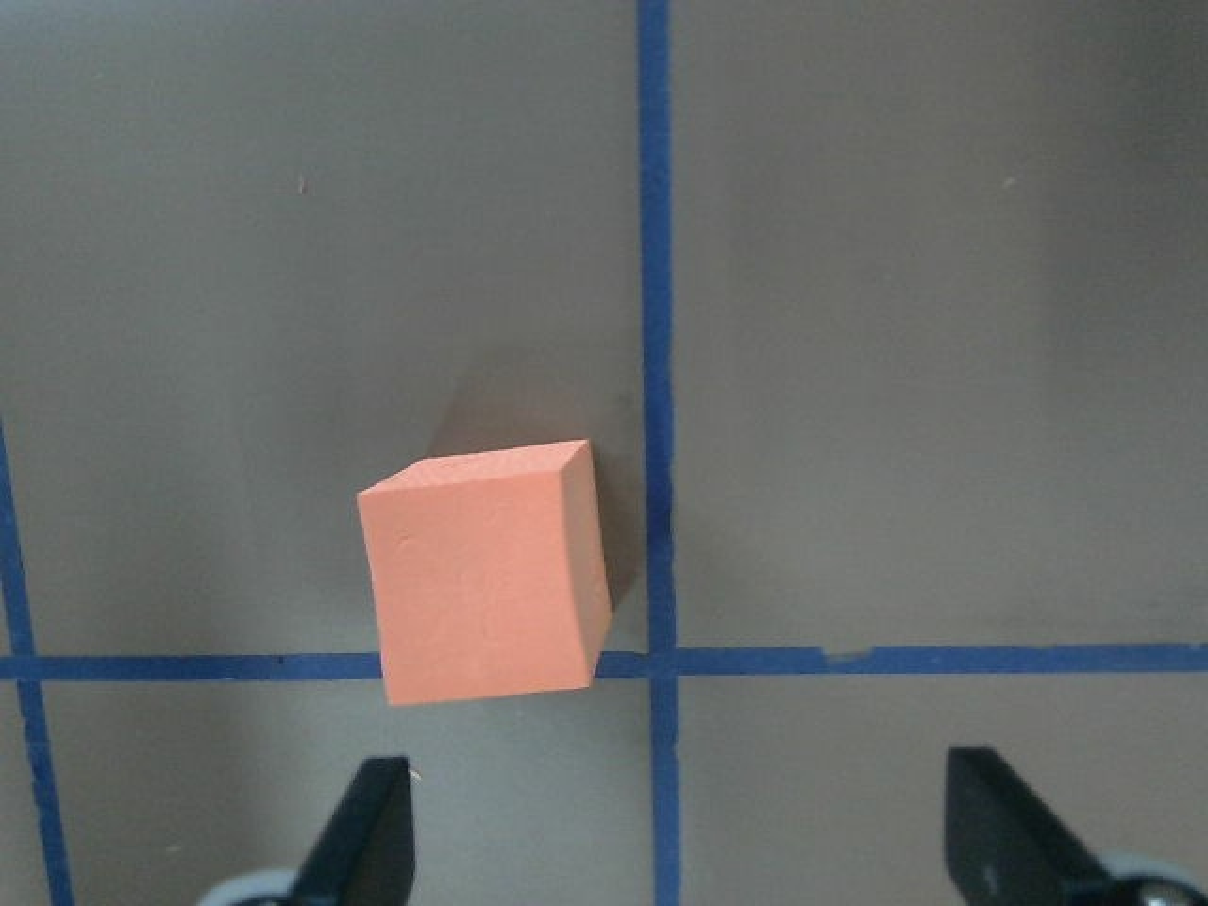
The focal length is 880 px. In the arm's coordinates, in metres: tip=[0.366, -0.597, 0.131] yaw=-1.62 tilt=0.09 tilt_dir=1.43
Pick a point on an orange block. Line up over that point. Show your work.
Orange block: pixel (484, 548)
Where the gripper would land: (682, 586)
Gap right in the image ≈ -0.052 m
Gap up in the image ≈ 0.026 m
Image right, in the arm's axes = (cos(yaw), sin(yaw)) = (cos(-1.62), sin(-1.62)) = (-0.049, -0.999)
Image up, in the arm's axes = (-sin(yaw), cos(yaw)) = (0.999, -0.049)
Move = gap right * image right + gap up * image up = -0.052 * (-0.049, -0.999) + 0.026 * (0.999, -0.049) = (0.029, 0.051) m
Target = tip + move = (0.366, -0.597) + (0.029, 0.051) = (0.395, -0.546) m
Distance to move = sqrt(0.029^2 + 0.051^2) = 0.059 m
Lined up already (within 0.02 m)? 0.059 >= 0.02, so no
